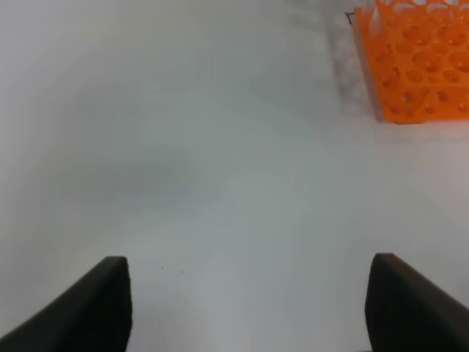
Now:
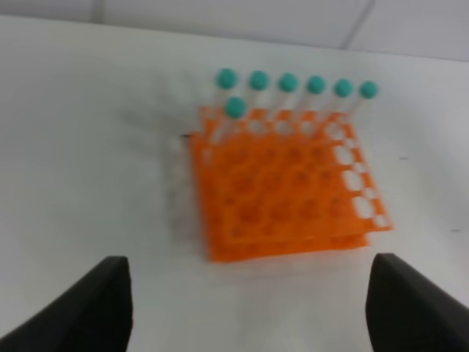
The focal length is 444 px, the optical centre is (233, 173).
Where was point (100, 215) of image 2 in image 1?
[268, 81]
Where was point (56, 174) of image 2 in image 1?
[229, 48]
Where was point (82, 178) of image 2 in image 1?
[251, 52]
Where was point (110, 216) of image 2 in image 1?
[278, 82]
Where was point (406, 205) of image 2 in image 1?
out of view
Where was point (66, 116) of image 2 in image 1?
[235, 3]
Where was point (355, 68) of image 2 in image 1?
out of view
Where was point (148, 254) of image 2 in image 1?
[315, 114]
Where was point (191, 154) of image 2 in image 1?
[357, 29]
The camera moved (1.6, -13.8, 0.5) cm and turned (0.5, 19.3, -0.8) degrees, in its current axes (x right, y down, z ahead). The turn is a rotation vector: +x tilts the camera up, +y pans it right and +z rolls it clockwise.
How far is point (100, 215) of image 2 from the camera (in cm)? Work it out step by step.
In image 1: (268, 81)
Lens distortion: small
With the camera's turn undone = (268, 81) rotated by (-0.5, -19.3, 0.8) degrees = (117, 82)
Shift in y = 82 - 215 = -133 px
Pixels from centre = 82 - 173 = -91 px
Depth = (focal length * move down - pixels from centre * move ahead) / shift = (444 * (-13.8) - (-91) * 0.5) / (-133) = (-6127.2 - (-45.5)) / (-133) = -6081.7 / (-133) = 45.7 cm
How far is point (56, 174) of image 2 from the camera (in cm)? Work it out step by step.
In image 1: (229, 48)
Lens distortion: small
With the camera's turn undone = (229, 48) rotated by (-0.5, -19.3, 0.8) degrees = (75, 43)
Shift in y = 43 - 174 = -131 px
Pixels from centre = 43 - 173 = -130 px
Depth = (focal length * move down - pixels from centre * move ahead) / shift = (444 * (-13.8) - (-130) * 0.5) / (-131) = (-6127.2 - (-65)) / (-131) = -6062.2 / (-131) = 46.3 cm
